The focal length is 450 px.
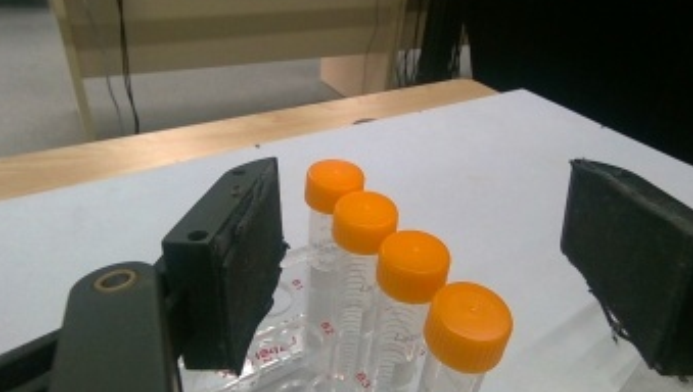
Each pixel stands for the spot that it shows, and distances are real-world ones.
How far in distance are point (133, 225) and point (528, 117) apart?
1.450 feet

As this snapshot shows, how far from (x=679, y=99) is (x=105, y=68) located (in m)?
1.561

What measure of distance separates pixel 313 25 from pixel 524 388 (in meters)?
1.607

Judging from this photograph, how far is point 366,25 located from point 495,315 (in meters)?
1.782

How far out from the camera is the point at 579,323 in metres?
0.265

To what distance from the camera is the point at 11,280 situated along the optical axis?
0.264 meters

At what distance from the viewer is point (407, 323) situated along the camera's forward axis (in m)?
0.132

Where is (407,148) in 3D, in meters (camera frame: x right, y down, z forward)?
(0.061, -0.048, 0.435)

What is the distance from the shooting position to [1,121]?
6.043ft

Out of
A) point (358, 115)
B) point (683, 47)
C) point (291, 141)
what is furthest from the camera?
point (683, 47)

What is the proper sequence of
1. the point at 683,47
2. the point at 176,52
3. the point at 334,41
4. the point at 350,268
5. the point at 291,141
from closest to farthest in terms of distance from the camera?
1. the point at 350,268
2. the point at 291,141
3. the point at 683,47
4. the point at 176,52
5. the point at 334,41

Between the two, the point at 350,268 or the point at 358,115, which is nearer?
the point at 350,268

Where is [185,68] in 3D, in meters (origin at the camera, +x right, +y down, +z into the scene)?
(-0.533, -0.426, 1.499)

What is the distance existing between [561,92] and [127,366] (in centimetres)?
138.4

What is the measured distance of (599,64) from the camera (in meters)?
1.106

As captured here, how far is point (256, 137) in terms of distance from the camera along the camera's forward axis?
1.535ft

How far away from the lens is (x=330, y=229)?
15.9 cm

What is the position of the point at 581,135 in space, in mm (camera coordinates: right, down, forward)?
(275, -70, 497)

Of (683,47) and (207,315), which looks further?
(683,47)

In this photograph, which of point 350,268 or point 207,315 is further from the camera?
point 350,268

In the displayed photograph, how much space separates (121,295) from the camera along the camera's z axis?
0.065 meters

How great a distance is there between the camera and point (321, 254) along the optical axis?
0.167m

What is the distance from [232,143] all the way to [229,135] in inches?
0.65
